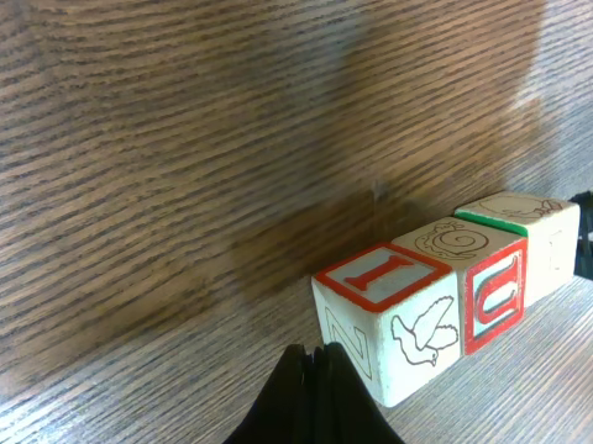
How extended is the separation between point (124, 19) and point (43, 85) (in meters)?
0.020

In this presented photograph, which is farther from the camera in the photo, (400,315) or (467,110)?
(467,110)

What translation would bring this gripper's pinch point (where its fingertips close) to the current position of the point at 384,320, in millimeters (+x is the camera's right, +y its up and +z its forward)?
(17, 10, 0)

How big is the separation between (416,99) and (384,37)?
0.86 inches

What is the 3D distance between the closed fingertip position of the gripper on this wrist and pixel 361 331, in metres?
0.015

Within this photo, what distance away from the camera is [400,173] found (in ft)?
0.417

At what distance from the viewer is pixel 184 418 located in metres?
0.109

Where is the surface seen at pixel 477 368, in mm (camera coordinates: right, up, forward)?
(82, -66, 176)

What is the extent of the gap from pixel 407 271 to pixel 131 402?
78 millimetres

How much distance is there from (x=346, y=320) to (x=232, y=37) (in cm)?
7.5

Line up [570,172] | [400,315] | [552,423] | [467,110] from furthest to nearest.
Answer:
[552,423] → [570,172] → [467,110] → [400,315]

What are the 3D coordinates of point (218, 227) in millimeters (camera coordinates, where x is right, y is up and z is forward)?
(-19, -1, 101)

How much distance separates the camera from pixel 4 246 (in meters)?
0.081

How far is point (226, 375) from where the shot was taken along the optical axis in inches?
4.42

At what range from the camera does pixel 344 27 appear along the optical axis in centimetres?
10.6

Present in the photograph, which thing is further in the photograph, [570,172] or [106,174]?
[570,172]

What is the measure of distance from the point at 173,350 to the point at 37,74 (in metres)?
0.068

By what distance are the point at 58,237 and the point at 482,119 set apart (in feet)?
0.444

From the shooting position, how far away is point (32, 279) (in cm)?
8.4

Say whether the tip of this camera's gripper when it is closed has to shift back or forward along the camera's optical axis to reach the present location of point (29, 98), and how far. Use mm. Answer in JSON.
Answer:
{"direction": "back", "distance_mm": 17}

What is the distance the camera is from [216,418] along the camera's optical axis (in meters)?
0.114

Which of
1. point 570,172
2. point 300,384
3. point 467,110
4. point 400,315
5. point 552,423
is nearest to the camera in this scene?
point 300,384

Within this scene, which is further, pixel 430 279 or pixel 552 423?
pixel 552 423

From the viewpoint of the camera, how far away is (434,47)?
12.3cm

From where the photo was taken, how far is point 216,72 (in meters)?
0.093

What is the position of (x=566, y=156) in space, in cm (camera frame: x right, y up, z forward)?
(12.3, 3.0, 17.5)

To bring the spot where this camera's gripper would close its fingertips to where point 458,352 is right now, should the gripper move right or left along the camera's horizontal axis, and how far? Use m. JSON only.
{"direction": "right", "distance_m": 0.043}
